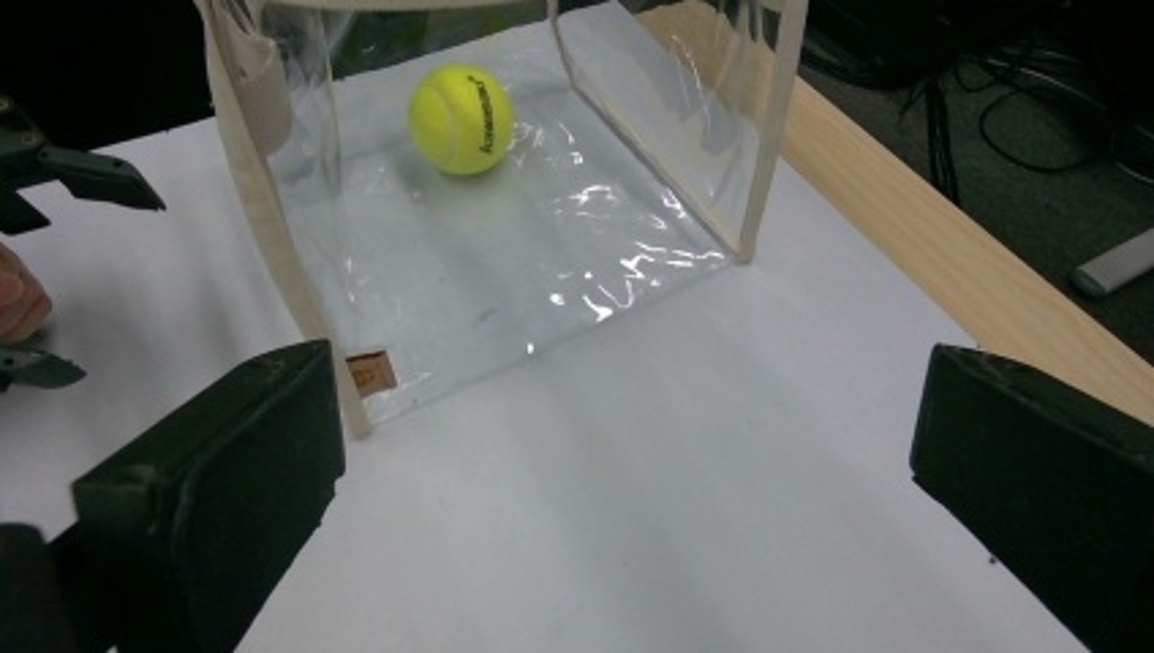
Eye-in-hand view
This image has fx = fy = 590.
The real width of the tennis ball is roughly 6 cm.
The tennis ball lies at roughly 35 cm from the camera.
